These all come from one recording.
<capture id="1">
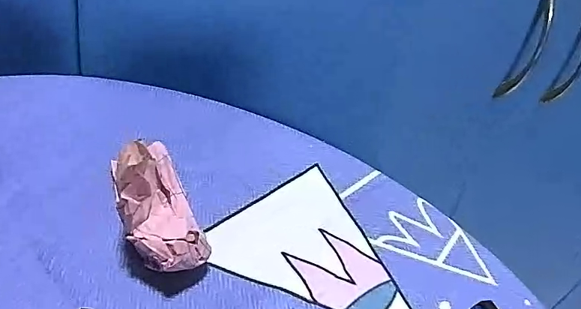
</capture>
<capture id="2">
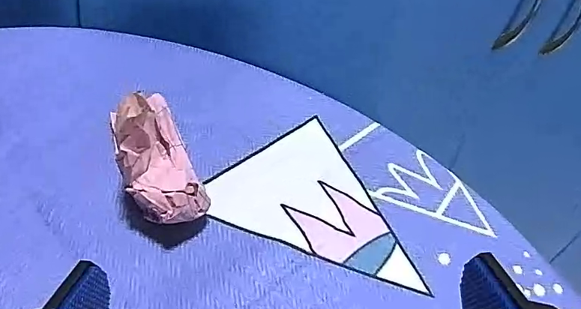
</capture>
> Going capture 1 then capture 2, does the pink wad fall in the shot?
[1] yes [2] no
[2]
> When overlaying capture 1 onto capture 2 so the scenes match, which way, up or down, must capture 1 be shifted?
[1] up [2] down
[1]
